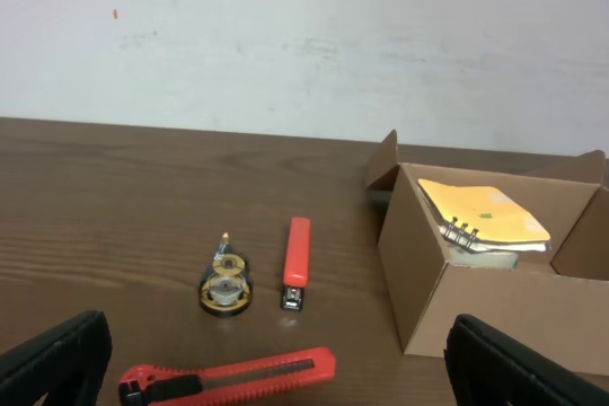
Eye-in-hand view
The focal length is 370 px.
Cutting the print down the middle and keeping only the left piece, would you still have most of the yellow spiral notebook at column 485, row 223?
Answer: no
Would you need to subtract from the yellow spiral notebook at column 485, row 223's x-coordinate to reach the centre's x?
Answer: yes
